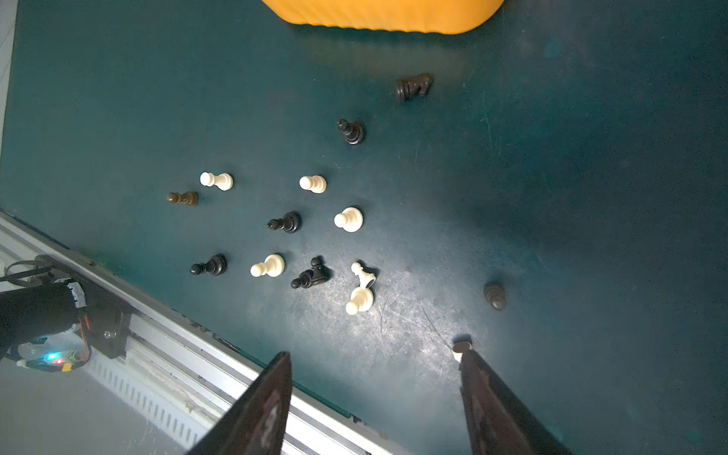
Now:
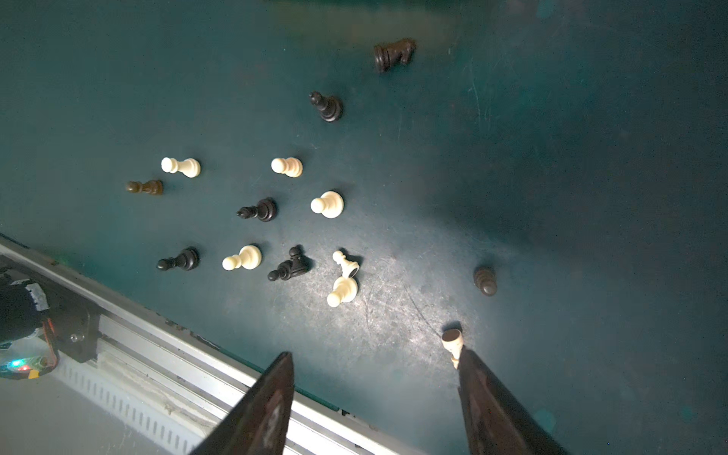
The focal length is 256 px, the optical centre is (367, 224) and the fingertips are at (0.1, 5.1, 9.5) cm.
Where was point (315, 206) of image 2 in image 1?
[338, 221]
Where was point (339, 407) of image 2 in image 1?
[351, 414]
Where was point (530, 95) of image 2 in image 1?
[538, 125]
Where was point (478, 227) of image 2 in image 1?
[488, 245]
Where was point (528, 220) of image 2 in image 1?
[536, 240]
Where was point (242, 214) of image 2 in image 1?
[271, 225]
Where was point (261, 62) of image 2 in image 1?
[293, 90]
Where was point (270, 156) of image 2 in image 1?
[298, 174]
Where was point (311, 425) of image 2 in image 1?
[324, 430]
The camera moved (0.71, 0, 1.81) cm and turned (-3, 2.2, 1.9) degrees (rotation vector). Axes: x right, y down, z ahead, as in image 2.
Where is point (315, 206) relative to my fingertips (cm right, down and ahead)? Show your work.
In image 1: (338, 221)
Lens distortion: small
Without the rotation = (338, 221) rotated by (3, -2.2, -1.9) degrees = (328, 209)
Shift in x = 328 - 315 = 13 px
Pixels from centre = 328 - 367 = -39 px
Depth = (focal length * move right - pixels from centre * move ahead) / shift = (256 * 0.71 - (-39) * 1.81) / 13 = (181.76 - (-70.59)) / 13 = 252.35 / 13 = 19.4 cm
Right of the camera = (x - centre x) * depth / focal length = (315 - 367) * 19.4 / 256 = -3.9 cm
Down from the camera = (y - centre y) * depth / focal length = (206 - 224) * 19.4 / 256 = -1.4 cm
From the fingertips = (right, down, depth) - fingertips = (-3.9, -1.4, 19.4) - (0.1, 5.1, 9.5) = (-4.0, -6.5, 9.9) cm
If I closed now, would that point be between the fingertips? no
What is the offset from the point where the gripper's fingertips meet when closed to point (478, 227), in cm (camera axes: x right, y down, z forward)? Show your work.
In image 1: (488, 245)
Lens distortion: small
Without the rotation = (488, 245) rotated by (3, -2.2, -1.9) degrees = (476, 228)
Shift in x = 476 - 478 = -2 px, too small to triangulate
Estimated depth ≈ 19.7 cm
Right of the camera = (x - centre x) * depth / focal length = (478 - 367) * 19.7 / 256 = 8.5 cm
Down from the camera = (y - centre y) * depth / focal length = (227 - 224) * 19.7 / 256 = 0.2 cm
From the fingertips = (right, down, depth) - fingertips = (8.5, 0.2, 19.7) - (0.1, 5.1, 9.5) = (8.4, -4.9, 10.2) cm
If I closed now, would that point be between the fingertips? no
